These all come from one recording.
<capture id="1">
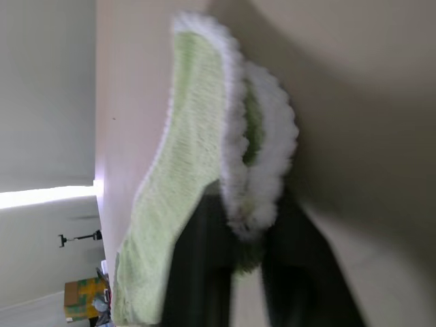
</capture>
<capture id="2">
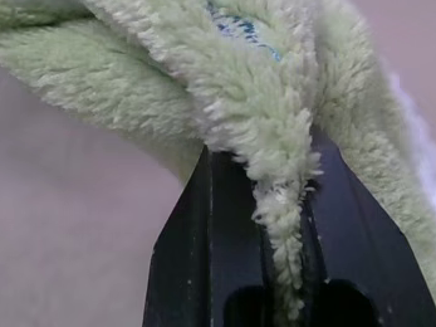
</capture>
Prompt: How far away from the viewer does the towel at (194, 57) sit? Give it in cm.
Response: 7.5 centimeters

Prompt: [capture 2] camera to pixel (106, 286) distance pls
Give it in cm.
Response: 15.9 centimeters

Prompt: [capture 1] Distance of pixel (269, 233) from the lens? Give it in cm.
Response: 6.4 centimeters

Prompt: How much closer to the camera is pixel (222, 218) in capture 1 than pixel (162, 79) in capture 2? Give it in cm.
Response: 2.2 centimeters

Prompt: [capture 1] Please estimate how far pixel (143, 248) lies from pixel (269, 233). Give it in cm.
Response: 19.5 centimeters

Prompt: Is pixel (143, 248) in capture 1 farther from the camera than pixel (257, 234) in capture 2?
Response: yes

